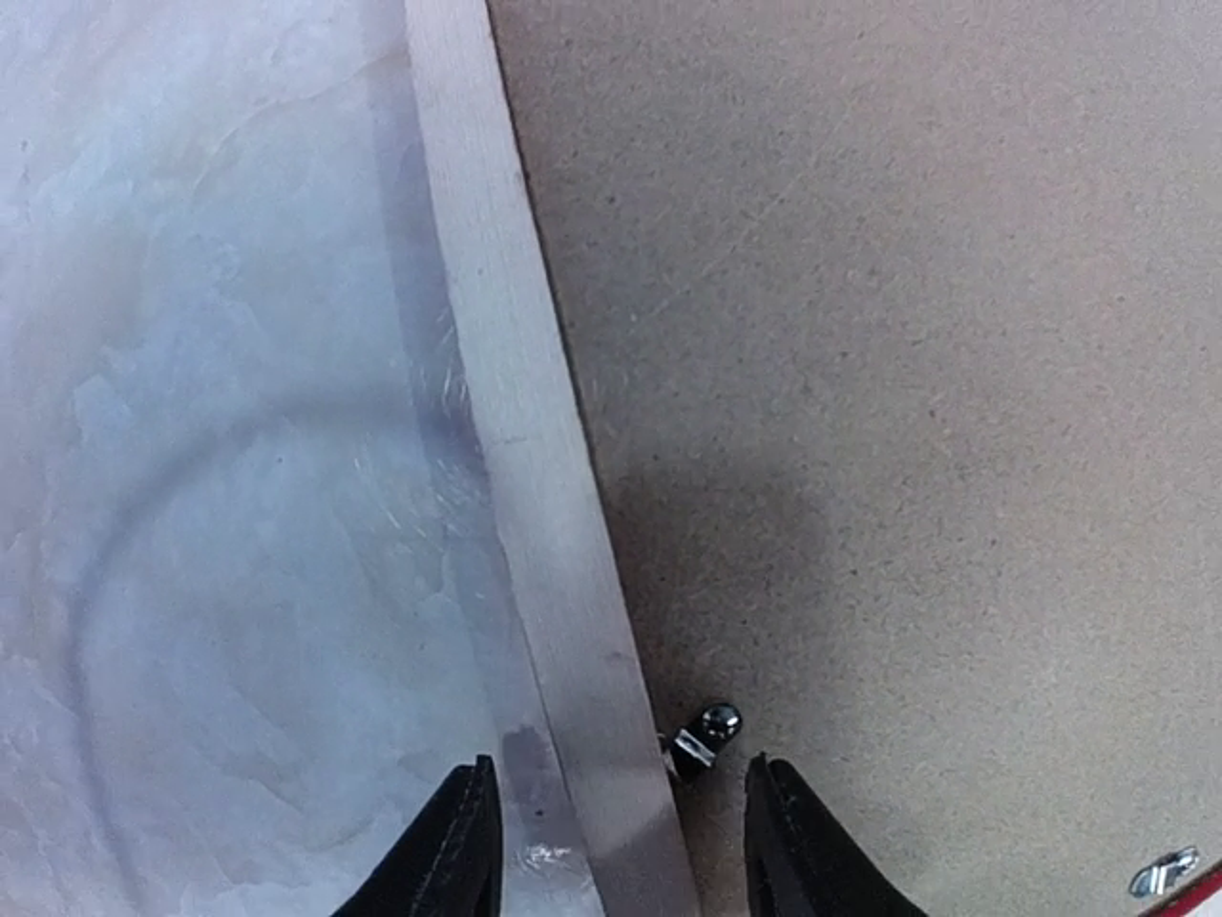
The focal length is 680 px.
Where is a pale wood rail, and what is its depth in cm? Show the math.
Pixel: (545, 497)
Edge pixels: (489, 473), (586, 450)
Apparent size = √((586 - 489)² + (473 - 450)²) = 100 px
Actual size ≈ 1.5 cm
Depth = focal length · actual size / apparent size = 680 · 1.5 / 100 = 10.2 cm
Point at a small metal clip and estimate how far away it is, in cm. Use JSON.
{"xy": [703, 736], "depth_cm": 10.7}
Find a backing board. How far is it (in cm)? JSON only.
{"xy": [898, 344], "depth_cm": 10.8}
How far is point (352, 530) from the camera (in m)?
0.117
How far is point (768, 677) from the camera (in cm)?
10.7
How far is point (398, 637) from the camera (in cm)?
11.6
